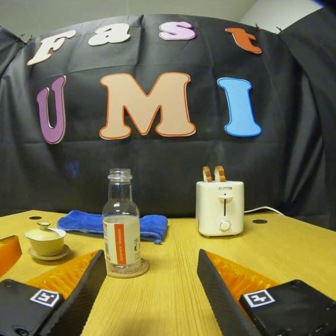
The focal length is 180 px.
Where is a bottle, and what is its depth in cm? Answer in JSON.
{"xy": [121, 225], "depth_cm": 27.9}
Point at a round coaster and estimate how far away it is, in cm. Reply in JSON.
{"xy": [144, 269], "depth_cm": 30.3}
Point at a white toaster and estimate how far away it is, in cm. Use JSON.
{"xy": [220, 207], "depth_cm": 47.8}
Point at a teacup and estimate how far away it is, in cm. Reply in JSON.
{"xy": [46, 240], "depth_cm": 28.8}
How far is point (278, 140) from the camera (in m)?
0.677
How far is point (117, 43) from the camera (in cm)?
68.5
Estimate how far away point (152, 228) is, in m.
0.487
